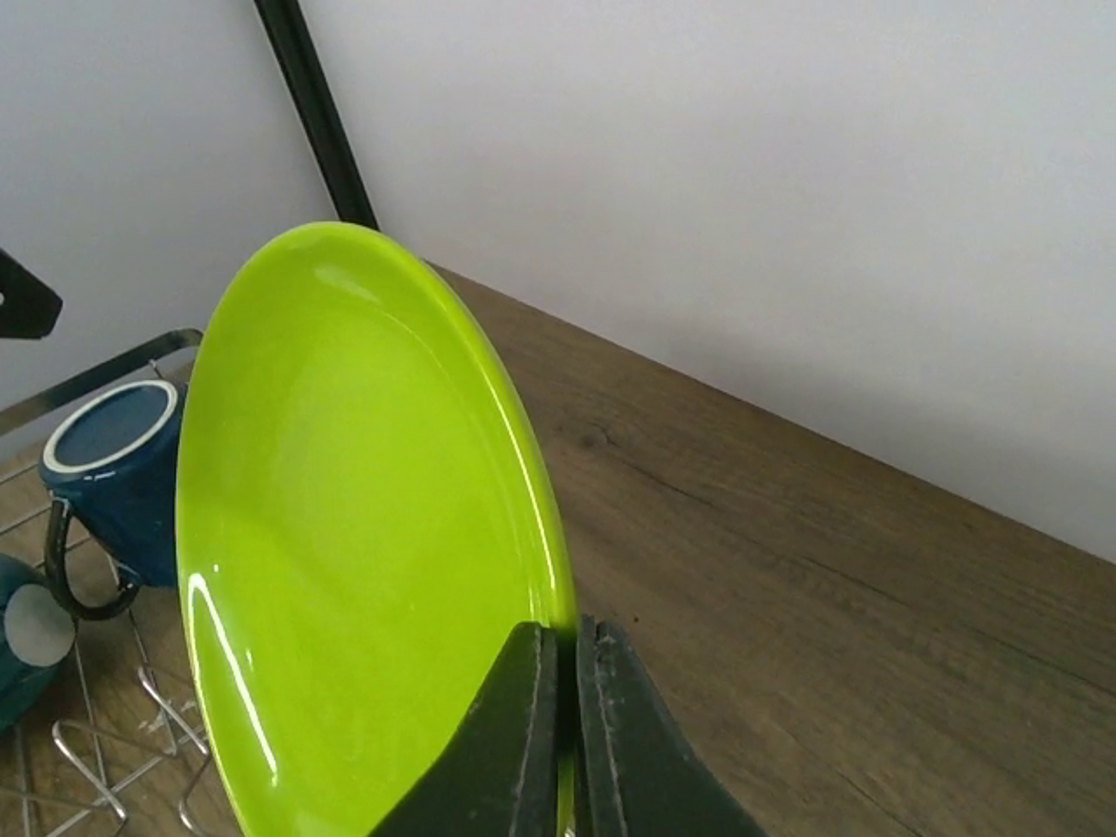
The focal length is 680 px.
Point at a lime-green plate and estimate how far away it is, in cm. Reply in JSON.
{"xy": [370, 530], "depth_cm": 15.3}
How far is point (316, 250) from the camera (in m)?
0.136
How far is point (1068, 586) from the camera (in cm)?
31.5
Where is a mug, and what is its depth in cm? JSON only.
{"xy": [110, 457], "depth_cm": 32.8}
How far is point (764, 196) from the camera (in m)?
0.358
